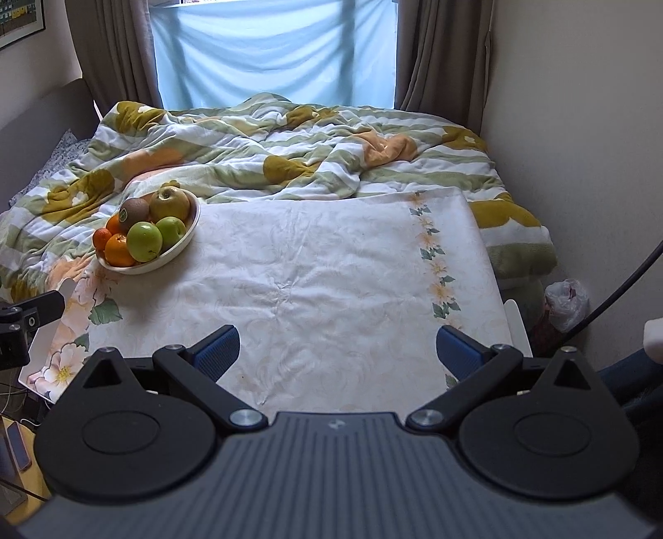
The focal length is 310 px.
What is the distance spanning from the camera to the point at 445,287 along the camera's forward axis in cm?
39.1

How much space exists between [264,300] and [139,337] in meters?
0.178

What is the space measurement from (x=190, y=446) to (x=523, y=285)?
0.739 m

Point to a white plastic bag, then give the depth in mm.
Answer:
(567, 303), 658 mm

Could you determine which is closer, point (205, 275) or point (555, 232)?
point (205, 275)

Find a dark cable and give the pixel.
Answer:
(623, 287)

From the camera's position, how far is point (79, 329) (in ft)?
1.072

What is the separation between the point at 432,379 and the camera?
0.304 metres

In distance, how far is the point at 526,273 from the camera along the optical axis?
1.930ft

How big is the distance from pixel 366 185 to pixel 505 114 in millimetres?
741

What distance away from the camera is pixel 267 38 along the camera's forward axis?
1260 millimetres

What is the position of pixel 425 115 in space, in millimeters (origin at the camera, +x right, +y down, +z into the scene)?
(424, -652, 1297)

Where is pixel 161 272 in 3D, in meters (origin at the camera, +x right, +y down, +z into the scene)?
(-0.257, 0.027, 0.405)

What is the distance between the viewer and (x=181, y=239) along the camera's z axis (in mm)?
414

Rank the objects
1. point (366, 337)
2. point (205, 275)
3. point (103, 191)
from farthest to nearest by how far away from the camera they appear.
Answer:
point (103, 191), point (205, 275), point (366, 337)

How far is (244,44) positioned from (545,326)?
1756mm

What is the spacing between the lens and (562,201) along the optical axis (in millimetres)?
755

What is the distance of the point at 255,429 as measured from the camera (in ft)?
0.181

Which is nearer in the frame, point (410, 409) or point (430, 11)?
point (410, 409)
